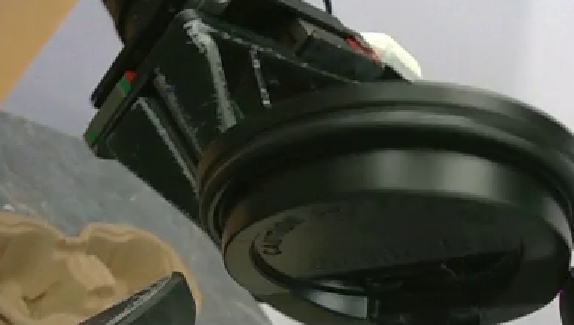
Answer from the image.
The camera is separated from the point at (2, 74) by twenty-one inches.
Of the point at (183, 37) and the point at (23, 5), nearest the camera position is the point at (183, 37).
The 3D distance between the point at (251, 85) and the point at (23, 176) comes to twenty-three inches.
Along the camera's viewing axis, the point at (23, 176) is twenty-nine inches out.
